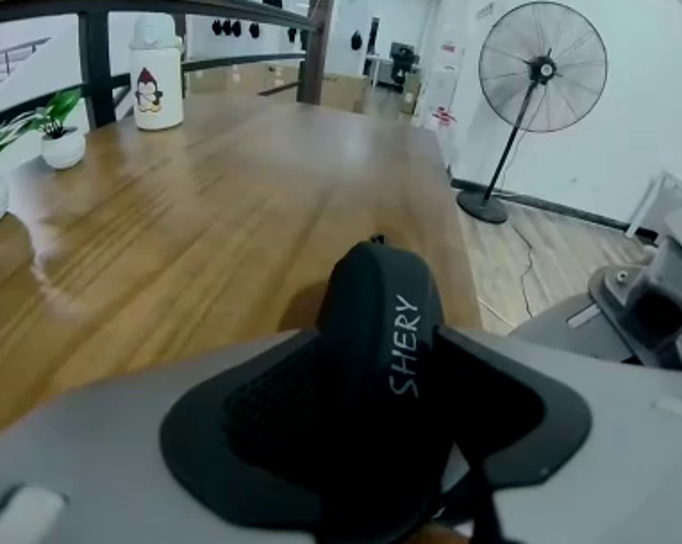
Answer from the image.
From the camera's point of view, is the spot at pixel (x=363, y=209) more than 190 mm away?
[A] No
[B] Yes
B

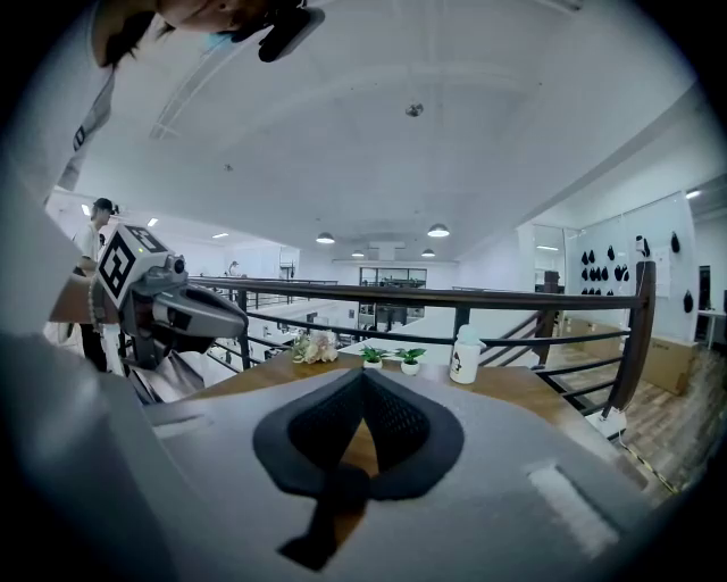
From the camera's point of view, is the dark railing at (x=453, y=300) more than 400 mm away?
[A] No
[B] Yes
B

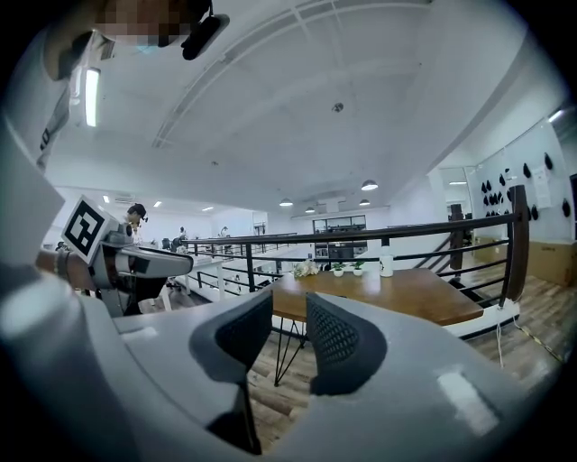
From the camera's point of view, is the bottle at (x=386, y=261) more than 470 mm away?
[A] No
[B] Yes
B

